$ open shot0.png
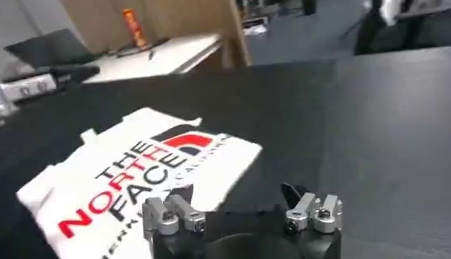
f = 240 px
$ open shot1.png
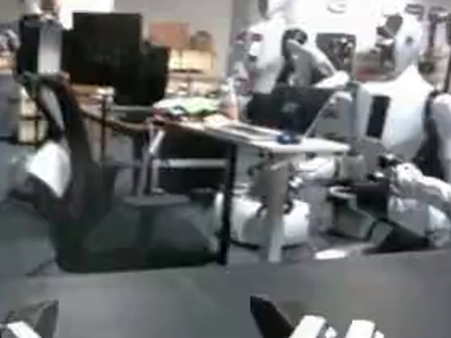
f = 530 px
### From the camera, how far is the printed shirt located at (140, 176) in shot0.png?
Around 32.1 cm.

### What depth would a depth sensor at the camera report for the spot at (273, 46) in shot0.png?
Around 360.6 cm.

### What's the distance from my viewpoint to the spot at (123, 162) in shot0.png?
Around 36.0 cm.

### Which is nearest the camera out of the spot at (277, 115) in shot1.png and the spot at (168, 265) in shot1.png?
The spot at (168, 265) in shot1.png.

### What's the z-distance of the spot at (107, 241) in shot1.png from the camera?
Around 165.2 cm.

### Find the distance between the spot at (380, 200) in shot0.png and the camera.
Around 20.6 cm.

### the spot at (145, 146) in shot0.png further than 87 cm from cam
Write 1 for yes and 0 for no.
0

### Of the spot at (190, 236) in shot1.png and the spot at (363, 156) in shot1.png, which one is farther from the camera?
The spot at (363, 156) in shot1.png.

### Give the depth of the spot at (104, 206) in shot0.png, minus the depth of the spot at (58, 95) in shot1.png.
-136.1 cm.

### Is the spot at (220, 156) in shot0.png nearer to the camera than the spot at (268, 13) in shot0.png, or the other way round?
The spot at (220, 156) in shot0.png.

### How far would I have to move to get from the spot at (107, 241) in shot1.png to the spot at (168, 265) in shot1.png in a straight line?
Around 23.1 cm.

